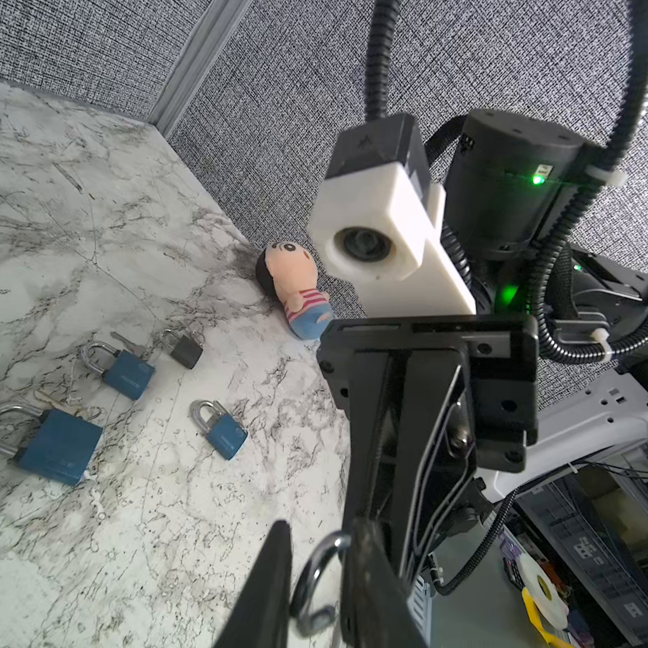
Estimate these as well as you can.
With the camera turning leftward, would whatever is at the centre of the current view leave the shot earlier or later than the small blue padlock @ (56, 455)? Answer: Earlier
If the gripper visits the medium blue padlock @ (128, 376) and then comes home, is the outward part of the trip rightward as seen from the wrist camera? Answer: No
In a depth map coloured red for near and blue for far, would the small grey padlock @ (186, 349) be bluer than the small blue padlock @ (56, 455)? Answer: Yes
If you convert top-origin pixel y to y-up coordinates using y' = height - y, which has the larger y', the small grey padlock @ (186, 349) or the small blue padlock @ (56, 455)? Answer: The small grey padlock
Which should a helper touch first if told to work through the objects from left to right in this photo, the small blue padlock @ (56, 455) or the small grey padlock @ (186, 349)? Answer: The small blue padlock
If the gripper ignored the item closer to the image's top edge, which of the small grey padlock @ (186, 349) or the small blue padlock @ (56, 455) would it pick? Answer: The small blue padlock
